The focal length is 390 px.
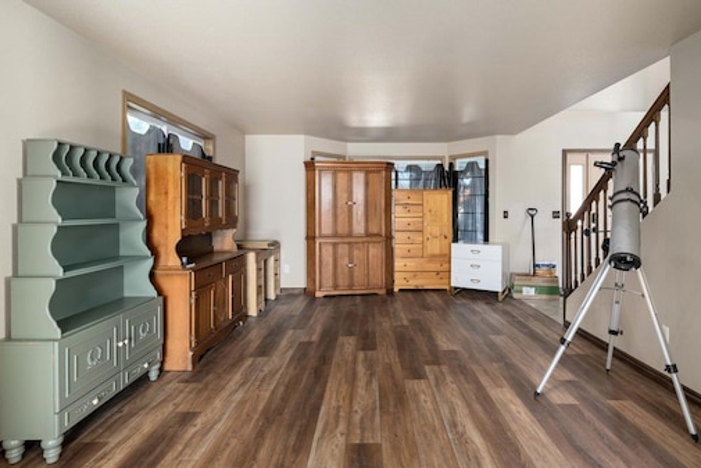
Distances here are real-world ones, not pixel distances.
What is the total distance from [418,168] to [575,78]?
3330mm

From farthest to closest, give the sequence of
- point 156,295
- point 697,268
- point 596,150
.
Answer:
1. point 596,150
2. point 156,295
3. point 697,268

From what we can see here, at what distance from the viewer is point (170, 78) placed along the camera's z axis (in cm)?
338

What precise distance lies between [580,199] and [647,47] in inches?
145

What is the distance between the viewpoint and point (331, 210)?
570 cm

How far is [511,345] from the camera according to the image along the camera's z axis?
349 centimetres

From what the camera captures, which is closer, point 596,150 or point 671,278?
point 671,278

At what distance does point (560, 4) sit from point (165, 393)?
3.43 meters

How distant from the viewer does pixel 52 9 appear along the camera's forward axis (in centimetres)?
228

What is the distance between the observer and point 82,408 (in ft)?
7.00

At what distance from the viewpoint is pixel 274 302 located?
543 centimetres

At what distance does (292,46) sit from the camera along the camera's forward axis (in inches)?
106

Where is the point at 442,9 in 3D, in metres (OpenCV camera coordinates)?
(0.52, -1.27, 2.15)

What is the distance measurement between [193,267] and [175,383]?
0.86 meters

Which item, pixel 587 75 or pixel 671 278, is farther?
pixel 587 75

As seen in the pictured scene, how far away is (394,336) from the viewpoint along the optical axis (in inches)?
150

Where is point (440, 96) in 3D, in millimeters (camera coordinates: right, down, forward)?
(915, -1383, 3836)

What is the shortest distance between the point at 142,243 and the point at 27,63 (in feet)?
4.12

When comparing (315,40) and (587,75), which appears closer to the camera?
(315,40)

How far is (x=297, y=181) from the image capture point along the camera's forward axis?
6008 millimetres

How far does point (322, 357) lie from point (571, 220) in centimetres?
294

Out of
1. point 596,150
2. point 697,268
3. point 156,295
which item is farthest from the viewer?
point 596,150

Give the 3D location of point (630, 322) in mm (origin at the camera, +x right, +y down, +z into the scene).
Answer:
(2231, 705, 2971)
